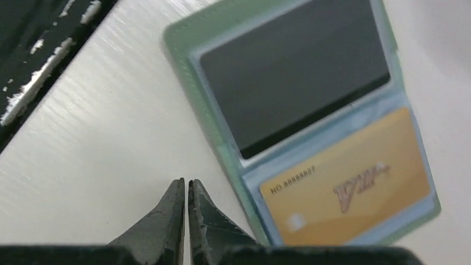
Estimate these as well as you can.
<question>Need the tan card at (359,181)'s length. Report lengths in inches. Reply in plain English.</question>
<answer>Tip to tip, the tan card at (359,181) measures about 3.4 inches.</answer>
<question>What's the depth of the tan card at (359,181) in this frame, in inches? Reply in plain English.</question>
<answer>From the lens, the tan card at (359,181) is about 6.8 inches away.</answer>
